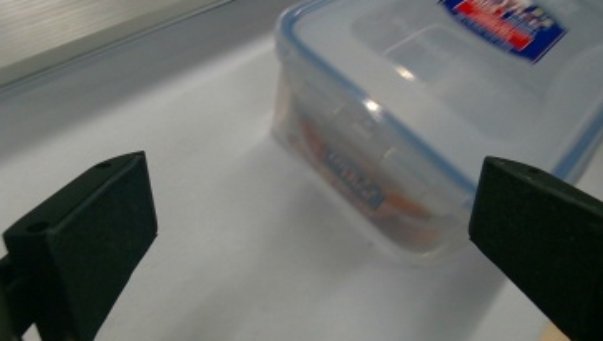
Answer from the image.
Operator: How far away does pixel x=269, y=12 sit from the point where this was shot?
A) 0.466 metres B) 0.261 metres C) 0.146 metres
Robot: B) 0.261 metres
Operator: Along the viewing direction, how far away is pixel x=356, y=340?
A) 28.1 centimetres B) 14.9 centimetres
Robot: B) 14.9 centimetres
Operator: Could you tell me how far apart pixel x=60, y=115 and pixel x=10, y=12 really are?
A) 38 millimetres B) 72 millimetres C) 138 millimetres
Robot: B) 72 millimetres
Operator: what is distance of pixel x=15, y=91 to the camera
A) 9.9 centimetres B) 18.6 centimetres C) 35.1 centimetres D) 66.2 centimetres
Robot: B) 18.6 centimetres
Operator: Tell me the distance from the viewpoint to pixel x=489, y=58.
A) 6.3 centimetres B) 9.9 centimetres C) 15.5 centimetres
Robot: C) 15.5 centimetres
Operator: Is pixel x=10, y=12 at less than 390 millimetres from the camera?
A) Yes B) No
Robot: A) Yes
